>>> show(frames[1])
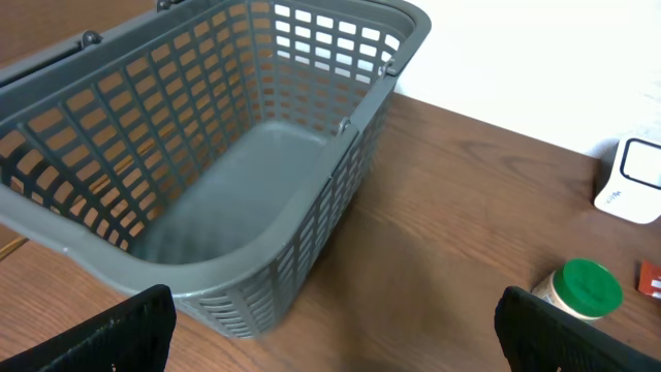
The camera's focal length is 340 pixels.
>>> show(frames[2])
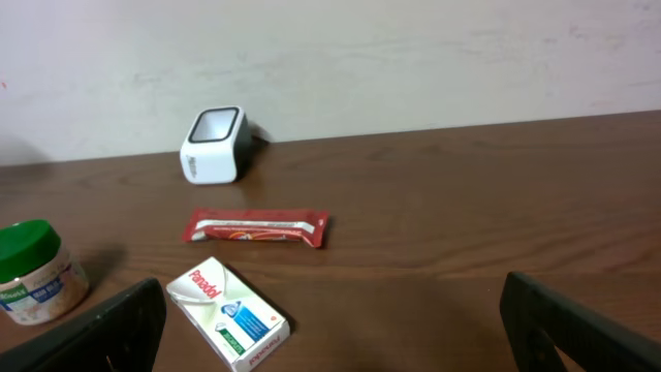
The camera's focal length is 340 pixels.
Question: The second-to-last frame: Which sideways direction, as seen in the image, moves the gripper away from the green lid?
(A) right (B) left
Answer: B

